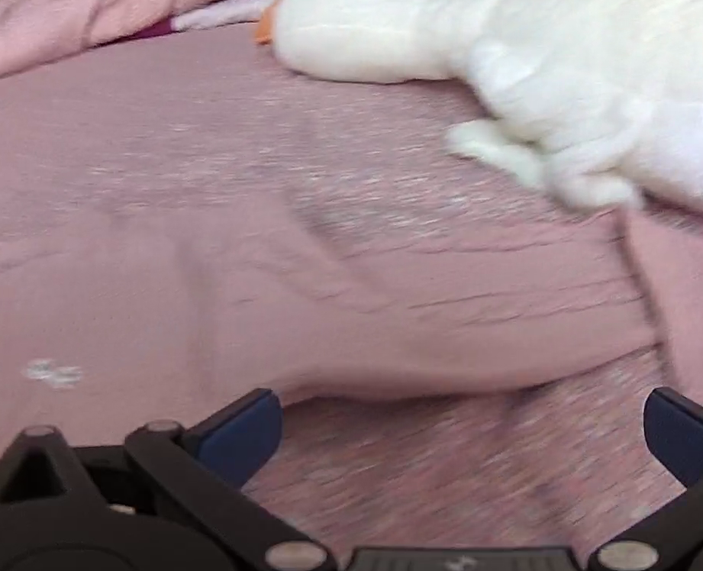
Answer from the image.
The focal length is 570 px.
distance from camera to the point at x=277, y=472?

The depth is 20.7 centimeters.

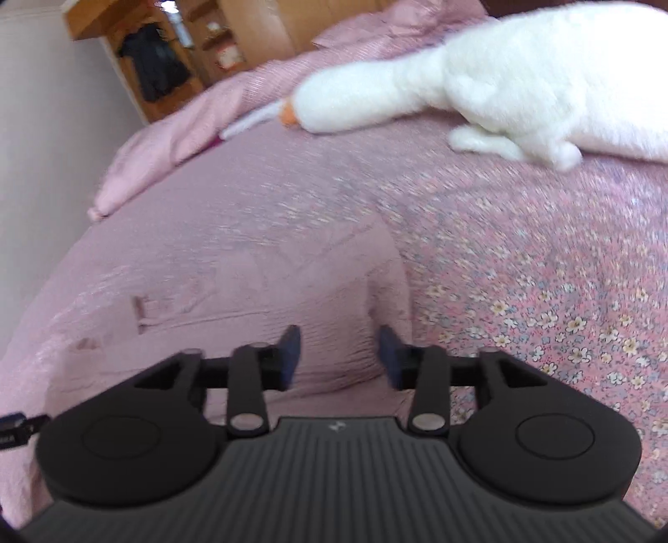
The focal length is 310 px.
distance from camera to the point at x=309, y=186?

The depth is 39.8 centimeters.

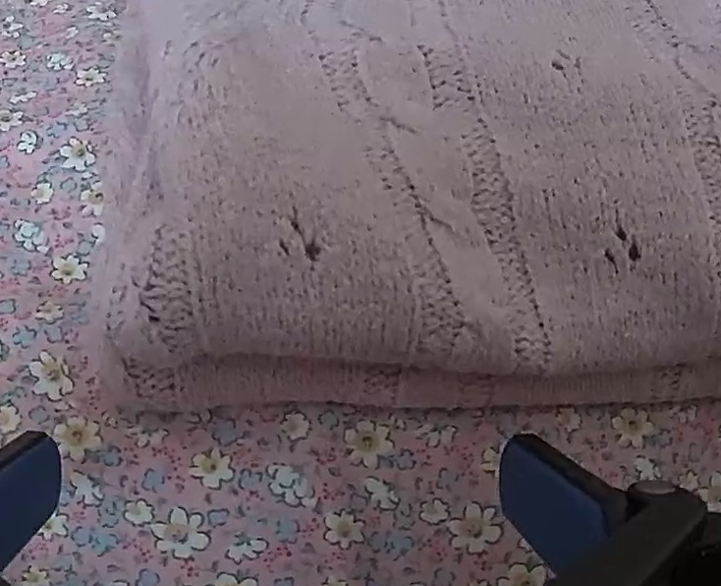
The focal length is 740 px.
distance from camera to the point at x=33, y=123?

The depth is 21.7 centimeters.

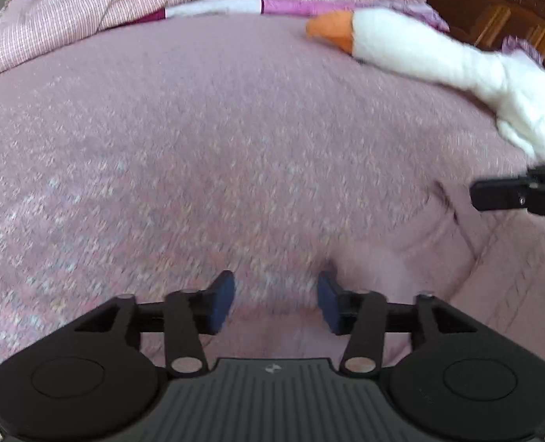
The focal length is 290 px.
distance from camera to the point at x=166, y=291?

The depth is 18.3 centimeters.

